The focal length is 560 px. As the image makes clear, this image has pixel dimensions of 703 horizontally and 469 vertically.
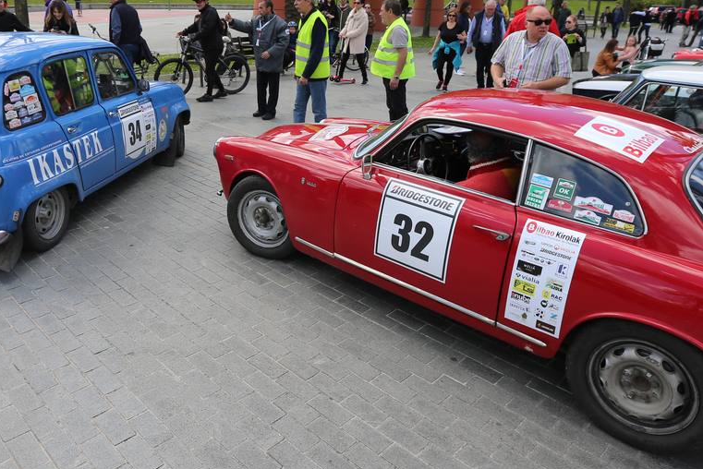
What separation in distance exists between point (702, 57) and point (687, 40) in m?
22.4

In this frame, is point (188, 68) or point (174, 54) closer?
point (188, 68)

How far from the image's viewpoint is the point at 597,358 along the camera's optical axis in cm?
310

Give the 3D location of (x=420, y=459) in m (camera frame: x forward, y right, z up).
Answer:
(2.89, 0.32, -1.09)

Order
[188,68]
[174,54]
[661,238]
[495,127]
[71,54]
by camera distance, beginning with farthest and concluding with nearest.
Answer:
[174,54] → [188,68] → [71,54] → [495,127] → [661,238]

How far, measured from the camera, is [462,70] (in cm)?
1589

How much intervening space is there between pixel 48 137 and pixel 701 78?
5937 millimetres

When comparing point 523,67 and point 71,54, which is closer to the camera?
point 71,54

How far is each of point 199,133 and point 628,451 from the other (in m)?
6.85

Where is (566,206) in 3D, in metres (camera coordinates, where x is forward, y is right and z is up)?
(3.11, 1.12, 0.16)

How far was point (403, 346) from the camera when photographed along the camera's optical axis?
3.73 metres

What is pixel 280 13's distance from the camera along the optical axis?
21.1m

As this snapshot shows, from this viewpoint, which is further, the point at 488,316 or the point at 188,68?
the point at 188,68

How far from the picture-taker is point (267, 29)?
26.7 feet

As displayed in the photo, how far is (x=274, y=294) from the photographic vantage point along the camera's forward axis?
419cm

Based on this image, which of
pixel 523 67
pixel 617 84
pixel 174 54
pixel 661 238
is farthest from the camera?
pixel 174 54

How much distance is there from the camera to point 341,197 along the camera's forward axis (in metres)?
3.85

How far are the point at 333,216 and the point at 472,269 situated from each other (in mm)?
1066

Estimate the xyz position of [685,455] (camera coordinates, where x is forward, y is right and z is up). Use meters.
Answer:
(3.10, 1.64, -1.09)

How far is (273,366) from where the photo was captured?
11.3ft

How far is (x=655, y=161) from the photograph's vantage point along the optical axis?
3.03 metres

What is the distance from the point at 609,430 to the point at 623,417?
99 millimetres
